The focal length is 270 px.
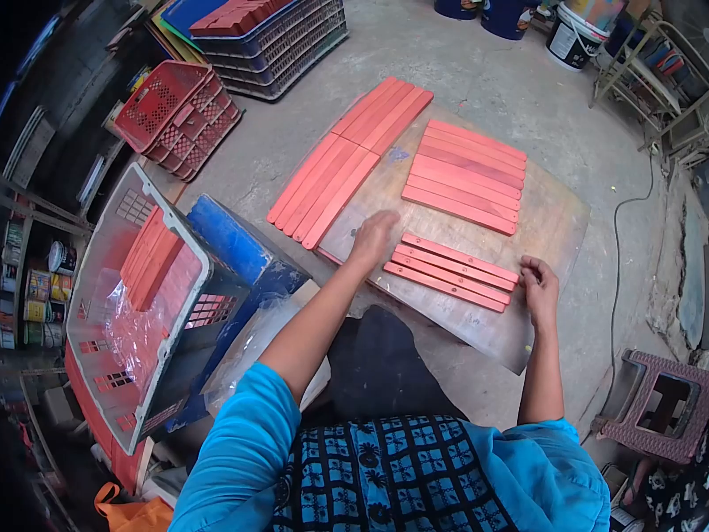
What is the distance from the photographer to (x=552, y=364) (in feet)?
1.035

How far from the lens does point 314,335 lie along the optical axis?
12.54 inches

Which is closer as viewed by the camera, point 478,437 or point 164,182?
point 478,437

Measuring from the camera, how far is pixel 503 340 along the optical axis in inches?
17.04

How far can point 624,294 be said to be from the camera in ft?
2.176

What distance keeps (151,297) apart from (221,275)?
0.277m

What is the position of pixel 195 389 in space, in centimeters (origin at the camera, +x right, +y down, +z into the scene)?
(-40.3, 29.6, 54.1)

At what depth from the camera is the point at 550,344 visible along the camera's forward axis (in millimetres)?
327

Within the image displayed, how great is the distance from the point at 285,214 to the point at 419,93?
41.4cm

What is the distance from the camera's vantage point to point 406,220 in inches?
19.41

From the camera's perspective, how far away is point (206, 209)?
60.6 centimetres

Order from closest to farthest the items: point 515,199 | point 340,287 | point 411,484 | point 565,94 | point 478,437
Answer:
point 411,484, point 478,437, point 340,287, point 515,199, point 565,94

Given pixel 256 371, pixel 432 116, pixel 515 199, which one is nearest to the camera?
pixel 256 371

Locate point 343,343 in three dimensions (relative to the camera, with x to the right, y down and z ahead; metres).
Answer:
(-0.017, 0.107, 0.368)

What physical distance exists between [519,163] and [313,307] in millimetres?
490

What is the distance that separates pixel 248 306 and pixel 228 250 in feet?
0.437

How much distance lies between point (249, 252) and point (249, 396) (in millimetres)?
387

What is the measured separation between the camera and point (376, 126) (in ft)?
1.704

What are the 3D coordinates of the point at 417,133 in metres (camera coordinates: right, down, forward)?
(0.128, -0.284, 0.521)

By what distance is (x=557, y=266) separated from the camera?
43.3 centimetres

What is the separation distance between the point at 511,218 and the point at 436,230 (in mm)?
151

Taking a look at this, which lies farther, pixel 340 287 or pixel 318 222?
pixel 318 222

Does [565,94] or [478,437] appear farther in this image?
[565,94]
